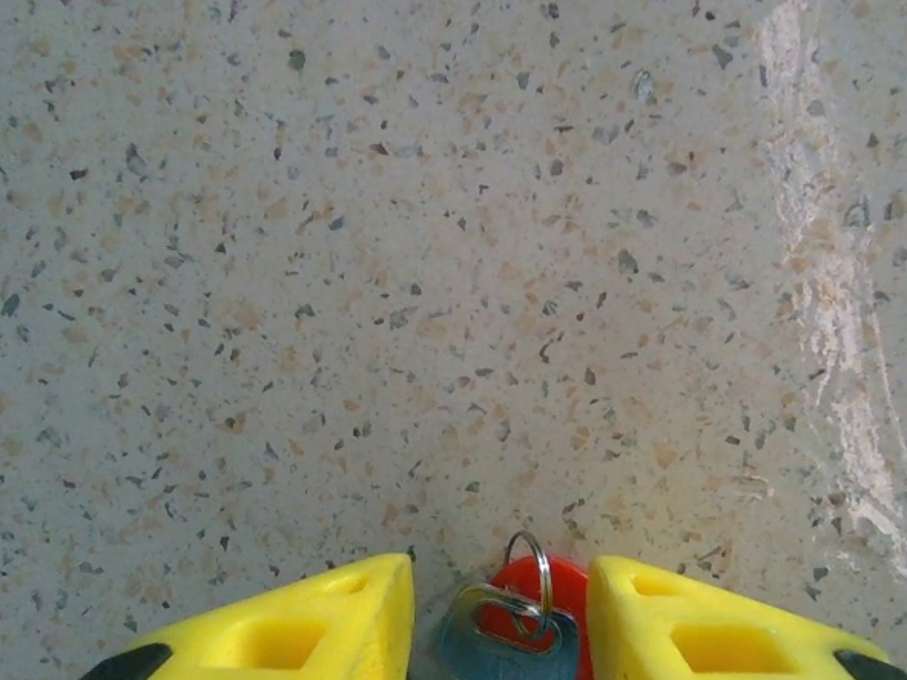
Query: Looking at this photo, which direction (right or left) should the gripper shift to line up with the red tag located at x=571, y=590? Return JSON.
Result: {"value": "right"}
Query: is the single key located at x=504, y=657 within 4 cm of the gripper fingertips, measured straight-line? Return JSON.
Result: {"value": true}
